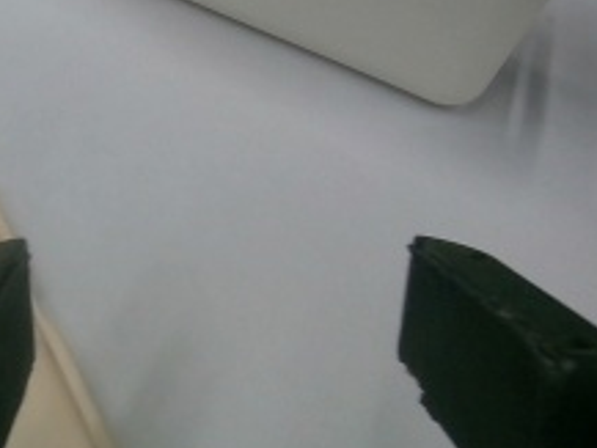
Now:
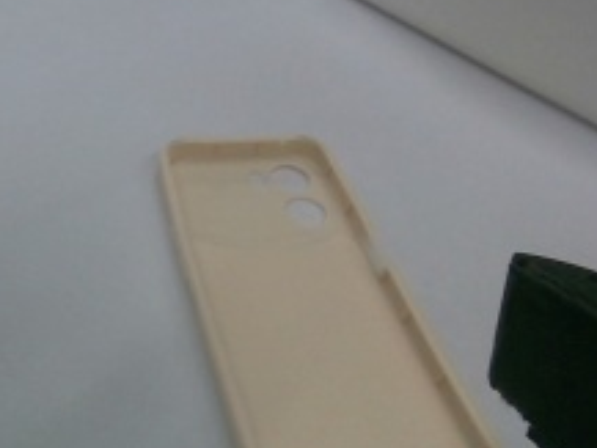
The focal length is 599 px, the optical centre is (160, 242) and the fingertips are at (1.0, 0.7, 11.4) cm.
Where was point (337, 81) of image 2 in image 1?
[15, 61]
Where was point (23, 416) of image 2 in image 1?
out of view
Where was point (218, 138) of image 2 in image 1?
out of view
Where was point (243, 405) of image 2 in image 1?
out of view
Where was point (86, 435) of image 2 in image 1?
out of view
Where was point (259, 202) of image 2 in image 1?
out of view
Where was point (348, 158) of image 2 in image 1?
[19, 170]
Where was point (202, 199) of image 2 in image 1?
out of view
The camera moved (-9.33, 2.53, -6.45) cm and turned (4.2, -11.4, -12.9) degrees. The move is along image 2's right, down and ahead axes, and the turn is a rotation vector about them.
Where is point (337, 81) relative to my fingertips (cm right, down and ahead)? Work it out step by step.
In image 1: (15, 61)
Lens distortion: small
With the camera's turn undone = (15, 61) rotated by (-4.2, 11.4, 12.9) degrees = (175, 98)
Shift in x = 175 − 337 = -162 px
Pixels from centre = 175 − 160 = 15 px
Depth = (focal length × move right − pixels from centre × move ahead) ÷ shift = (599 × (-9.33) − 15 × (-6.45)) ÷ (-162) = (-5588.67 − (-96.75)) ÷ (-162) = -5491.92 ÷ (-162) = 33.9 cm
Right of the camera = (x − centre x) × depth ÷ focal length = (337 − 160) × 33.9 ÷ 599 = 10.0 cm
Down from the camera = (y − centre y) × depth ÷ focal length = (81 − 242) × 33.9 ÷ 599 = -9.1 cm
From the fingertips = (right, down, depth) − fingertips = (10.0, -9.1, 33.9) − (1.0, 0.7, 11.4) = (9.0, -9.8, 22.5) cm
If I closed now, would that point be between the fingertips? no
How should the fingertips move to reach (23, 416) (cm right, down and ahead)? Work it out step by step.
In image 1: out of view, so can't triangulate
Depth ≈ 18.5 cm
Right of the camera = (x − centre x) × depth ÷ focal length = (23 − 160) × 18.5 ÷ 599 = -4.2 cm
Down from the camera = (y − centre y) × depth ÷ focal length = (416 − 242) × 18.5 ÷ 599 = 5.4 cm
From the fingertips = (right, down, depth) − fingertips = (-4.2, 5.4, 18.5) − (1.0, 0.7, 11.4) = (-5.2, 4.7, 7.1) cm
If I closed now, would that point be between the fingertips? no
